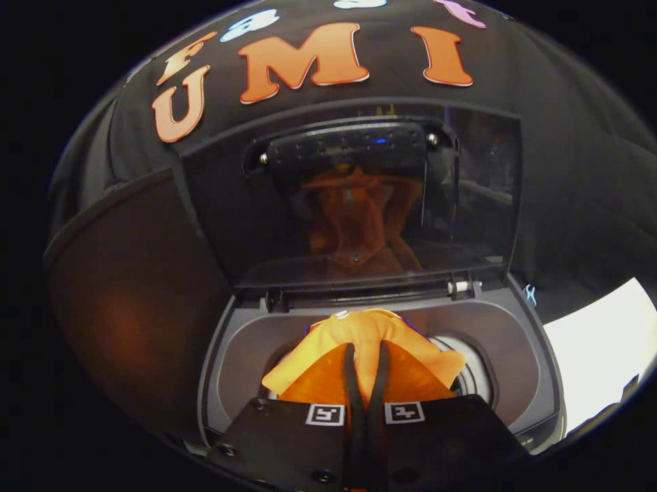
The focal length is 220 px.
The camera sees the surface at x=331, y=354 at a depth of 4.4in.
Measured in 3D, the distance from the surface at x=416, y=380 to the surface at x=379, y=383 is 0.7in.
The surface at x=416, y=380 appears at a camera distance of 3.0in.
